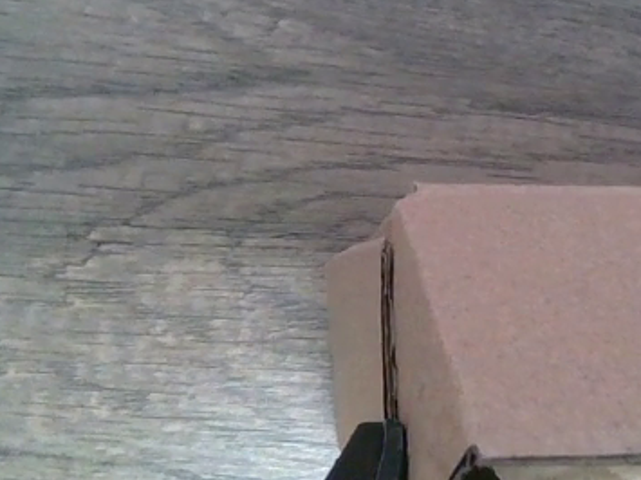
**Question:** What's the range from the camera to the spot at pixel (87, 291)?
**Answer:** 7.3 inches.

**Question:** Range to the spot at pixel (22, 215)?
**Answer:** 7.2 inches.

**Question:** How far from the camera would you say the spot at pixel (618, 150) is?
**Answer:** 7.6 inches.

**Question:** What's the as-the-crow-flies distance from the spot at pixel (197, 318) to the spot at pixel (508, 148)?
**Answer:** 3.7 inches.

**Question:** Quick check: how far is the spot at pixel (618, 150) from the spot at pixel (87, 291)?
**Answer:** 5.8 inches.

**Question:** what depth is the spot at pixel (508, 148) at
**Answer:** 7.5 inches.

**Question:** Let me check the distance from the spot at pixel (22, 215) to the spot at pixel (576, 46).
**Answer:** 6.1 inches.

